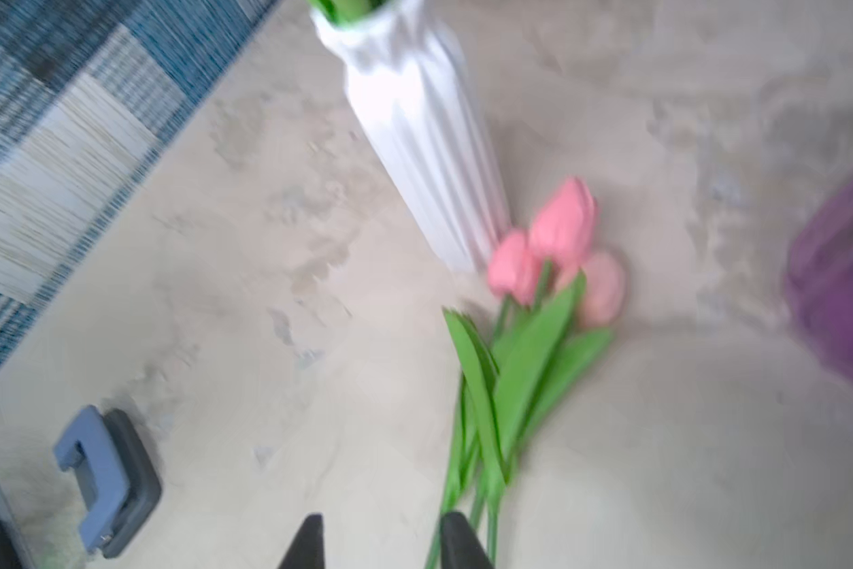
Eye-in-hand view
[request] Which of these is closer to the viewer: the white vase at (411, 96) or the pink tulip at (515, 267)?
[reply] white vase
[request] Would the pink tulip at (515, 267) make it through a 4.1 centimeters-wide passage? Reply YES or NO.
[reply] YES
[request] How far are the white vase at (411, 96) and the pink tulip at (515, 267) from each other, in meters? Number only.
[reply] 0.124
